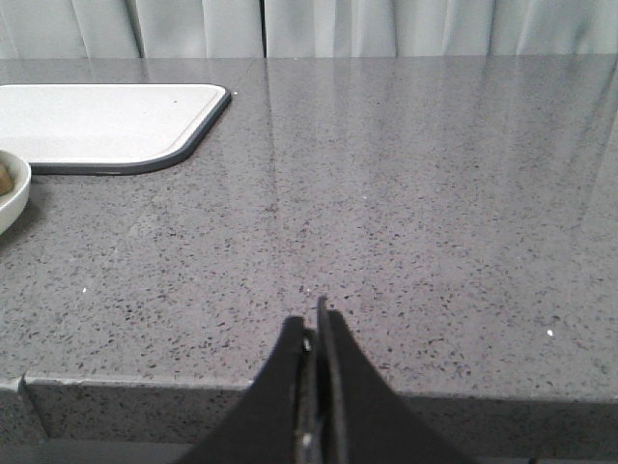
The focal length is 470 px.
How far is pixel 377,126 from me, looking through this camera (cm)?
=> 45.4cm
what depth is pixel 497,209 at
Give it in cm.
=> 31.0cm
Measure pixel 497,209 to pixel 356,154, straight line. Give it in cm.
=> 12.8cm
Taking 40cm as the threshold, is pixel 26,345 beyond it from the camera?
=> No
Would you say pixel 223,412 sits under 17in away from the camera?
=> Yes
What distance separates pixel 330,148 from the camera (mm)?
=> 407mm
